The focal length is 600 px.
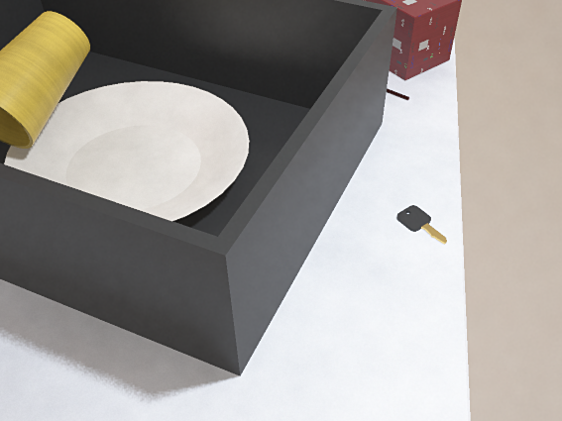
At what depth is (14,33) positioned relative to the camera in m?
0.637

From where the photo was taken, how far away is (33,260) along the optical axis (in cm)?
40.4

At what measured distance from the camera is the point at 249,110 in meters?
0.593

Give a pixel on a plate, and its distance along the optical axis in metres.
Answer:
(141, 147), 0.548 metres

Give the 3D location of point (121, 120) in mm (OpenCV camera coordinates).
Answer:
(-151, -86, 572)

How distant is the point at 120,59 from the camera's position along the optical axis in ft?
2.176

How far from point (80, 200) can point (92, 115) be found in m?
0.257

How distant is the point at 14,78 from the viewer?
0.474 metres

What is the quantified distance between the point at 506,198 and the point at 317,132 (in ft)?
5.113

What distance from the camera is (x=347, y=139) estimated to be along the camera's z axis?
0.469 metres

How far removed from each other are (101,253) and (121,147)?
0.694ft

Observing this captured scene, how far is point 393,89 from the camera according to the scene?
2.043 ft

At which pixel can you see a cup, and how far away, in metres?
(25, 80), 0.478 metres

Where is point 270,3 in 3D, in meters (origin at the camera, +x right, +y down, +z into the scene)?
(-0.010, -0.186, 0.535)

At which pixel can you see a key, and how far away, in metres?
[419,222], 0.481 metres

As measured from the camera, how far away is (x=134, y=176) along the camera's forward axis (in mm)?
519

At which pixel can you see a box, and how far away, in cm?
[414, 20], 58.4 cm
